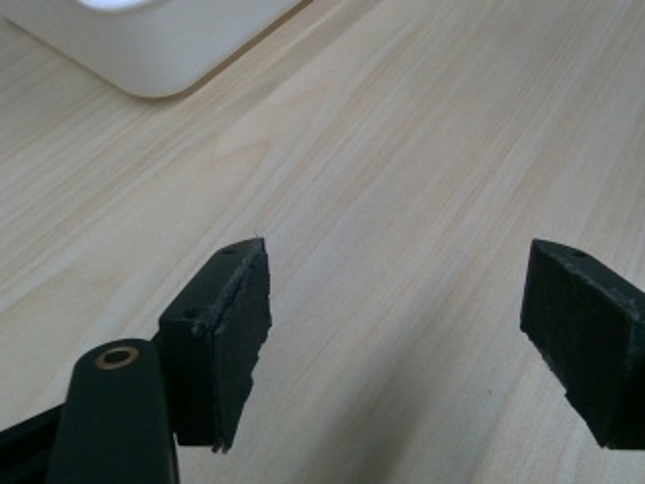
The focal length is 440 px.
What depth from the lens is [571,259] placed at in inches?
3.23

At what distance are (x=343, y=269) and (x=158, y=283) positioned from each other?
67 millimetres

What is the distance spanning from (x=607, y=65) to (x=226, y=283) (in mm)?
227

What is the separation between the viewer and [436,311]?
0.495ft

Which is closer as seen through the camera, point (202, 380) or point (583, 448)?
point (202, 380)

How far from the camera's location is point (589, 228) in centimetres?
16.4

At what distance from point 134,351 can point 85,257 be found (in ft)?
0.37

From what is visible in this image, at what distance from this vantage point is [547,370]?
13.9cm

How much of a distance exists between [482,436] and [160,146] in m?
0.17

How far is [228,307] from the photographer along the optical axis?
0.253 ft

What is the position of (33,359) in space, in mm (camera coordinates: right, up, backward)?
(-94, -39, -151)

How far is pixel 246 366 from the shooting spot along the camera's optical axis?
0.09m

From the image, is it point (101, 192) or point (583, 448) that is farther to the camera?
point (101, 192)

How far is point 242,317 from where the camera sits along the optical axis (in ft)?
0.28

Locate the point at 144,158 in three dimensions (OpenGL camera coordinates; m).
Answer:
(-0.075, 0.035, -0.191)

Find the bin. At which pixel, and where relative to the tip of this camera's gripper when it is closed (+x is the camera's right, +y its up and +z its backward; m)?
(148,41), offset (-0.086, 0.084, -0.061)

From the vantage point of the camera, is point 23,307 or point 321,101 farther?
point 321,101

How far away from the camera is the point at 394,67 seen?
21.3cm
